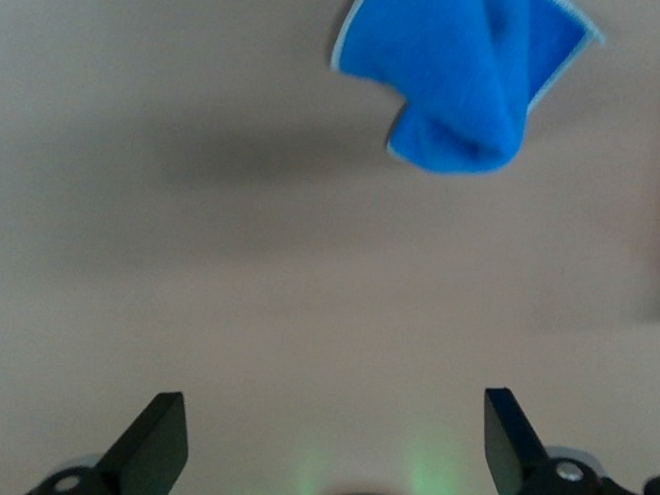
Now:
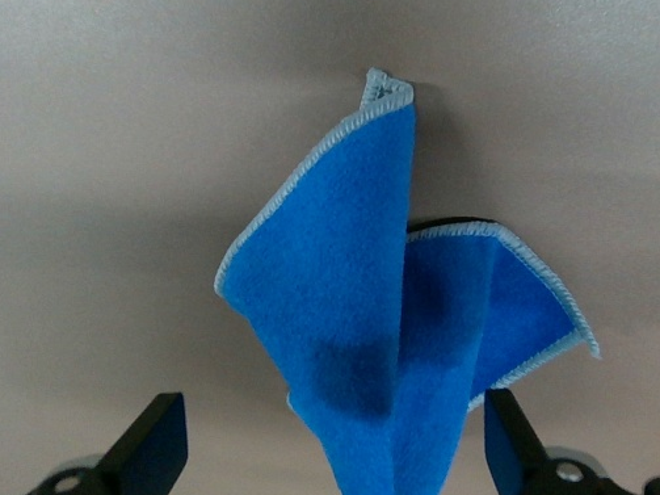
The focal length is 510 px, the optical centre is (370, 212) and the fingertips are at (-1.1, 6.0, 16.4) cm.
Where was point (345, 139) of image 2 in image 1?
out of view
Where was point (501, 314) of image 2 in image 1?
[534, 41]
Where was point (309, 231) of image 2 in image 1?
out of view
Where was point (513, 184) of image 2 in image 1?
out of view
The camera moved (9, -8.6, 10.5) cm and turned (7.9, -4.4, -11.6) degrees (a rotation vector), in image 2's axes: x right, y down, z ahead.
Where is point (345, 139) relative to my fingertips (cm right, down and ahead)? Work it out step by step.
In image 1: out of view, so can't triangulate
Depth ~ 18.5 cm
Right of the camera = (x - centre x) * depth / focal length = (345 - 370) * 18.5 / 510 = -0.9 cm
Down from the camera = (y - centre y) * depth / focal length = (139 - 212) * 18.5 / 510 = -2.6 cm
From the fingertips = (right, down, depth) - fingertips = (-0.9, -2.6, 18.5) - (-1.1, 6.0, 16.4) = (0.2, -8.6, 2.1) cm
Would the fingertips close on that exact spot? no
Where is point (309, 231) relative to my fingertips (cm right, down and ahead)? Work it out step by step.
In image 1: out of view, so can't triangulate
Depth ~ 18.6 cm
Right of the camera = (x - centre x) * depth / focal length = (309 - 370) * 18.6 / 510 = -2.2 cm
Down from the camera = (y - centre y) * depth / focal length = (231 - 212) * 18.6 / 510 = 0.7 cm
From the fingertips = (right, down, depth) - fingertips = (-2.2, 0.7, 18.6) - (-1.1, 6.0, 16.4) = (-1.1, -5.3, 2.2) cm
Would the fingertips close on that exact spot? no
